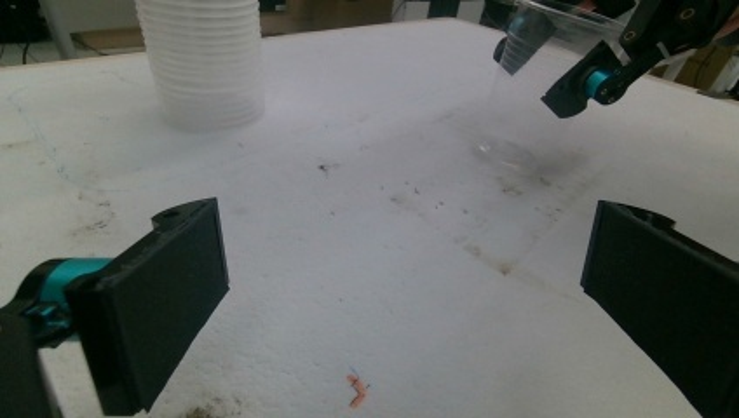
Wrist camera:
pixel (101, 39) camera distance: 191.2 cm
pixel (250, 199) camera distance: 20.2 cm
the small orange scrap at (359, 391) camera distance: 12.8 cm
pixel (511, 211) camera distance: 22.0 cm
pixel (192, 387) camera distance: 12.3 cm
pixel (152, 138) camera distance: 23.9 cm
